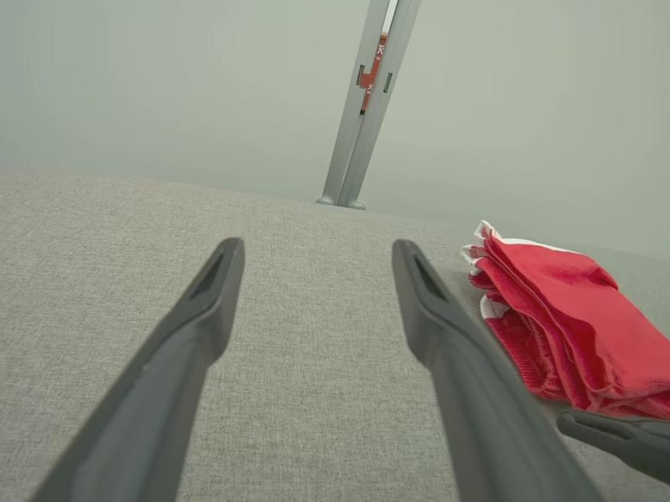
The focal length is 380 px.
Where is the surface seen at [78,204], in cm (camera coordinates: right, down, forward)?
(-24.0, -4.3, 32.4)

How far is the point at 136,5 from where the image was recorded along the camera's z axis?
531 mm

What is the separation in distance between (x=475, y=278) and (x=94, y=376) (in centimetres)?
28.3

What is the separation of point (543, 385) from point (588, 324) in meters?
0.05

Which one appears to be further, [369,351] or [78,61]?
[78,61]

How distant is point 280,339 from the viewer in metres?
0.25

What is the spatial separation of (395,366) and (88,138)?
68.1 centimetres

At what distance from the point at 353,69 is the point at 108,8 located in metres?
0.41

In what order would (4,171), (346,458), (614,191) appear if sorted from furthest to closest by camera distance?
(614,191) > (4,171) > (346,458)

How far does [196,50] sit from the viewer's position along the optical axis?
583mm

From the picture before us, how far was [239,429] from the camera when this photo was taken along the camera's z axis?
196 mm

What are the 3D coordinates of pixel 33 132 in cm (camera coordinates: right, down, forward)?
(-54.6, -21.4, 61.0)

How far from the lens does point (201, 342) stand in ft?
0.24

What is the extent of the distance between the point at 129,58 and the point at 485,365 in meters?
0.71

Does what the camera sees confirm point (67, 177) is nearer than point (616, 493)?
No

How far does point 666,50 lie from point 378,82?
56.4 cm

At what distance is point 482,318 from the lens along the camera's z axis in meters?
0.32

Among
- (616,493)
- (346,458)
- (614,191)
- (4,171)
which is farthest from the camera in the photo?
(614,191)

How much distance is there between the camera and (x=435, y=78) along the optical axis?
2.198 ft

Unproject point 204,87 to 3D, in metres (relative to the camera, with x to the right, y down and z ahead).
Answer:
(-0.228, -0.287, 0.617)

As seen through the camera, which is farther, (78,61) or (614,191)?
(614,191)

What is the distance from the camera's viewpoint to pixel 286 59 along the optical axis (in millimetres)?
614

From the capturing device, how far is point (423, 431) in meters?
0.22
